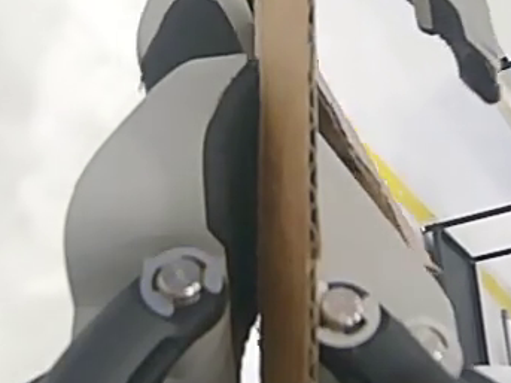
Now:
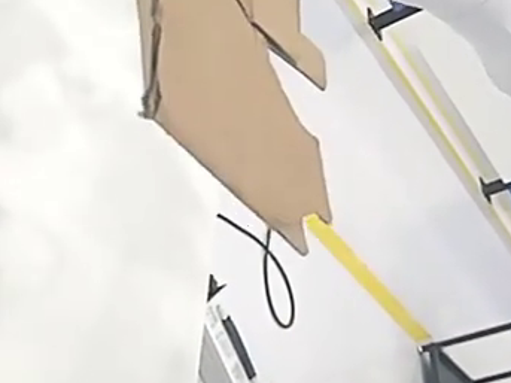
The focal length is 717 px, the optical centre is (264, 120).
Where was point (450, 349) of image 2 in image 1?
[453, 229]
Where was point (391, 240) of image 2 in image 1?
[395, 123]
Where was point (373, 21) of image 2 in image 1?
out of view
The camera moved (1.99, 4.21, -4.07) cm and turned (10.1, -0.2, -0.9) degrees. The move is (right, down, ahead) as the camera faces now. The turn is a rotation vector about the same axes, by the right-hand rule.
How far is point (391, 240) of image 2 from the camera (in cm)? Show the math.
Match in image 1: (395, 123)
Lens distortion: small
Without the rotation = (395, 123) rotated by (-10.1, 0.2, 0.9) degrees = (399, 253)
Disparity in y = 253 - 240 = 13 px
Pixels from centre = 253 - 120 = 133 px
Depth = (focal length * move down - pixels from centre * move ahead) / disparity = (717 * 4.21 - 133 * (-4.07)) / 13 = (3018.57 - (-541.31)) / 13 = 3559.88 / 13 = 273.8 cm
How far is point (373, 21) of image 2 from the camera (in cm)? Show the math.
Match in image 1: out of view, so can't triangulate
Depth by eye ~ 361.3 cm
